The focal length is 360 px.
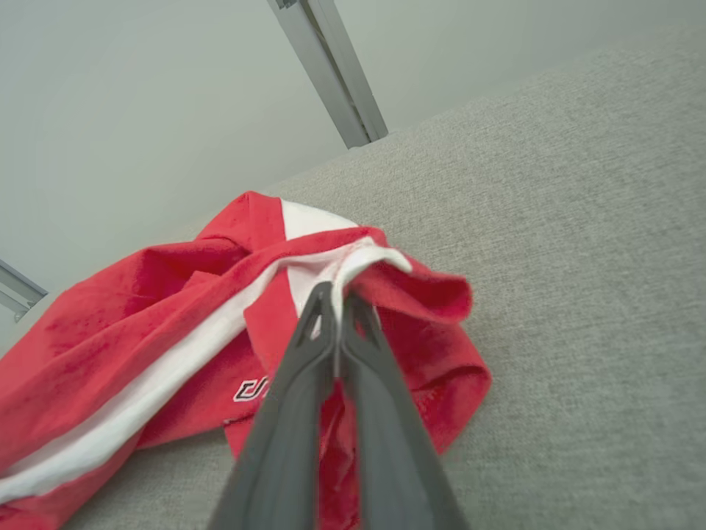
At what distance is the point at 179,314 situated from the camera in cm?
13.2

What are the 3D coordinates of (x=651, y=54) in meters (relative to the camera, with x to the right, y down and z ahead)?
(0.172, -0.121, 0.214)

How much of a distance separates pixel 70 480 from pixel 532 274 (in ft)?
0.666

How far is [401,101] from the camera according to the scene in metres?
0.548

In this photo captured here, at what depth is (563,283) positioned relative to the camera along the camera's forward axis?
13.6cm

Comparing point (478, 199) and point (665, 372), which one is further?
point (478, 199)

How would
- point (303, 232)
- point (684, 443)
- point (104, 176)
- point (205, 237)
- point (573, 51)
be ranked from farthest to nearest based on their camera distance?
point (104, 176) → point (573, 51) → point (205, 237) → point (303, 232) → point (684, 443)

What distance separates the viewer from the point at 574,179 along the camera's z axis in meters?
0.167

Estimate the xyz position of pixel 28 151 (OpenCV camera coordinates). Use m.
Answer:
(-0.607, -0.213, 0.621)

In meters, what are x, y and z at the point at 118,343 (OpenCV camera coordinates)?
(-0.094, 0.032, 0.139)

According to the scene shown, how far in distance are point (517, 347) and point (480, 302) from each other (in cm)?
2.3

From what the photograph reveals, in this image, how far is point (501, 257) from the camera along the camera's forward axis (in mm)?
155

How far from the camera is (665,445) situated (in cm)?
9.5

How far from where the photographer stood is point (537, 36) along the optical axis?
475mm

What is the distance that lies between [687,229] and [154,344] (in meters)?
0.195

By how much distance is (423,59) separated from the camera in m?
0.504

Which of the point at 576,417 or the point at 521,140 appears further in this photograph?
the point at 521,140

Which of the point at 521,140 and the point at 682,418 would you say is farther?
the point at 521,140

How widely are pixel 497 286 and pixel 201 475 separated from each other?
0.469 ft

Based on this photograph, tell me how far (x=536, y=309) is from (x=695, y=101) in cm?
13.2

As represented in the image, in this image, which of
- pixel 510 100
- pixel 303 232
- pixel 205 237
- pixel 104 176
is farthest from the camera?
pixel 104 176

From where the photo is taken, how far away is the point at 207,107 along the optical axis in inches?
22.13

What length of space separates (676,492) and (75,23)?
73.5 centimetres
